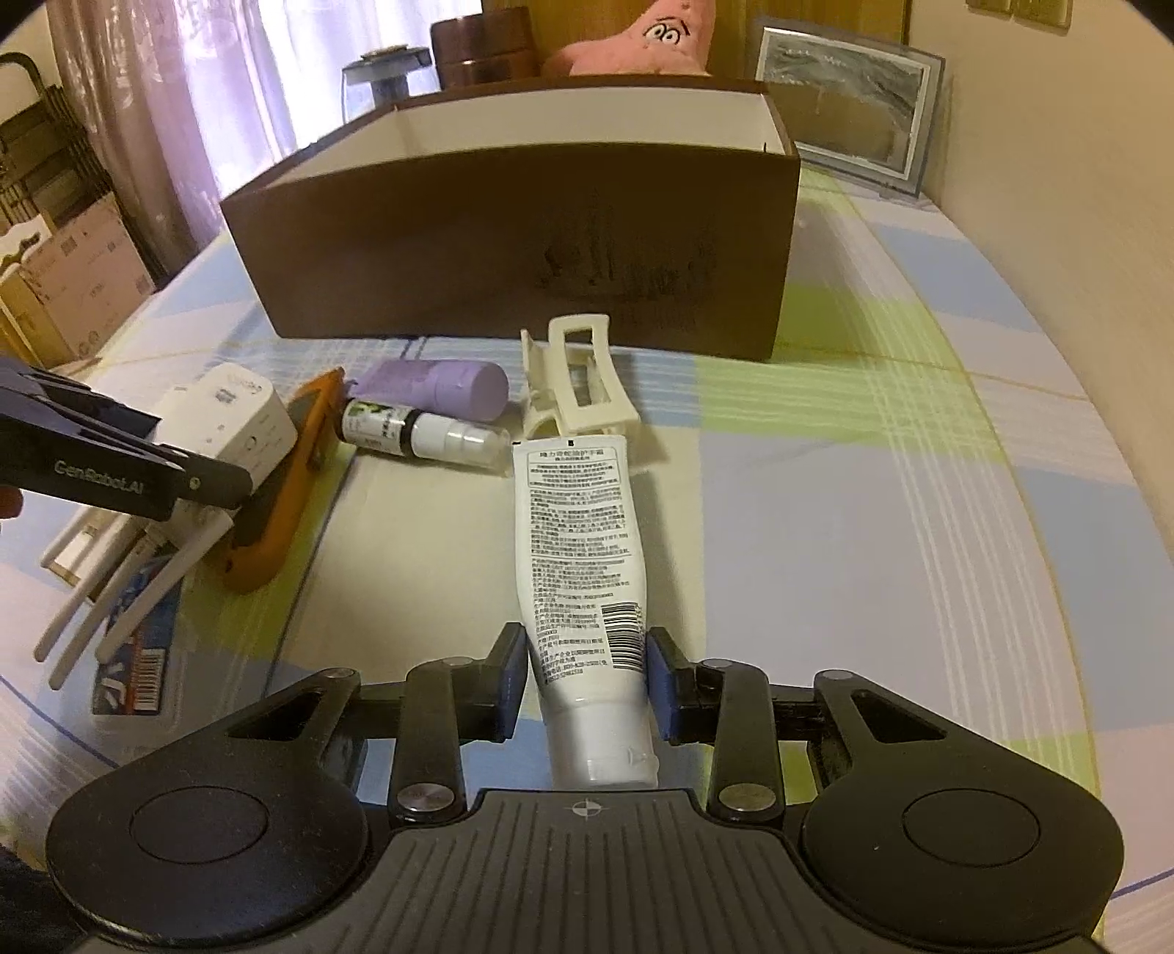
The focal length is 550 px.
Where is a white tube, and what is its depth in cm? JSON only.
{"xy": [577, 534], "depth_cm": 16.5}
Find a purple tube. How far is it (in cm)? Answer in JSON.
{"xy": [458, 389], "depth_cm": 24.1}
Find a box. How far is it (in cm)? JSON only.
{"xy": [495, 210], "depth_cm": 24.2}
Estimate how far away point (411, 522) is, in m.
0.23
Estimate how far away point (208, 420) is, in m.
0.21
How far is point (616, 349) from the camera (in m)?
0.30
